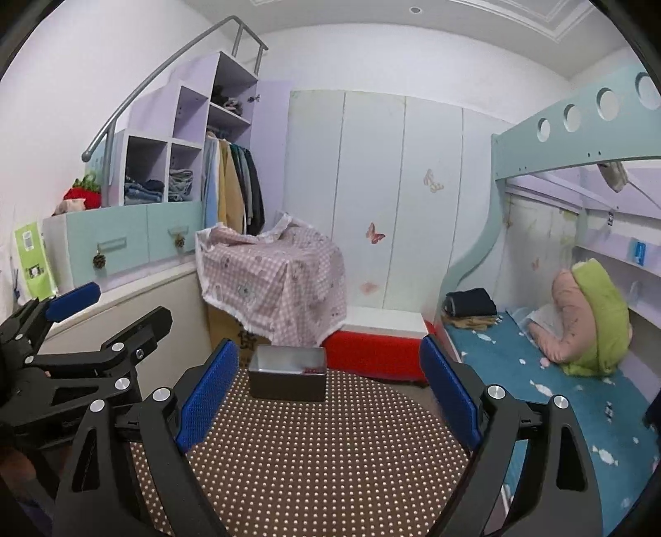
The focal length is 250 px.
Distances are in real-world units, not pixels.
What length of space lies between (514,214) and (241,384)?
5.987ft

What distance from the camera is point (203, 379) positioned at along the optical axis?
8.5 cm

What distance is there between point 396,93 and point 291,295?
1.471m

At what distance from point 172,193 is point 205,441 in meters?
1.066

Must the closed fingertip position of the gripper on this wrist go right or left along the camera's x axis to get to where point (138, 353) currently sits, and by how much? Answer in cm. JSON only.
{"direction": "left", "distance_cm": 9.5}

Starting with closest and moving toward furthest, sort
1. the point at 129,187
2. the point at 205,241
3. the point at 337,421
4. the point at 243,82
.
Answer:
the point at 337,421 → the point at 129,187 → the point at 205,241 → the point at 243,82

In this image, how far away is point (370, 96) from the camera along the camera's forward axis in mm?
1382

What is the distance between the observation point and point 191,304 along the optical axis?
1031 millimetres

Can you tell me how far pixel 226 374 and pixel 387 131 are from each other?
1.704 m

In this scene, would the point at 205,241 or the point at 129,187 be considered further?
the point at 205,241

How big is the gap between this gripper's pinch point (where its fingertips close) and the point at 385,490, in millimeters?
301

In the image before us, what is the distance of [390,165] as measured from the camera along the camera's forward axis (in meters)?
1.488

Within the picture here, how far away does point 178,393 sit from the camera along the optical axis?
0.247ft

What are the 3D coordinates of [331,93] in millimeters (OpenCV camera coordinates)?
(40, -1231, 1422)

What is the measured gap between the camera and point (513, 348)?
1091 mm

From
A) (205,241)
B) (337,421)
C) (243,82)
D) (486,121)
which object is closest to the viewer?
(337,421)

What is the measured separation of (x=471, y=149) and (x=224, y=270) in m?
1.633

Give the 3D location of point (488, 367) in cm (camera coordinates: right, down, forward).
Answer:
(75.6, 43.3, 96.2)

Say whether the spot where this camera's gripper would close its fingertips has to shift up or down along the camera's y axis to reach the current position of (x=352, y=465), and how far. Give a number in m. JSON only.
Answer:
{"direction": "down", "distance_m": 0.246}

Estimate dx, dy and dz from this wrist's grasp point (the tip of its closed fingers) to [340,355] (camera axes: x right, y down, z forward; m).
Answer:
(0.083, 0.443, 1.338)

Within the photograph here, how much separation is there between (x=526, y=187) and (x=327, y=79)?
61.29 inches

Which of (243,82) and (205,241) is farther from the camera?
(243,82)

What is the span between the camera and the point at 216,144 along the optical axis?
43.91 inches

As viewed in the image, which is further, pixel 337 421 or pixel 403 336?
pixel 403 336

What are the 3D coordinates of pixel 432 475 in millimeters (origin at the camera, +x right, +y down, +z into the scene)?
(158, 298, 268)

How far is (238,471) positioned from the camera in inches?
10.64

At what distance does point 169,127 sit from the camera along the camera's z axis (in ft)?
2.721
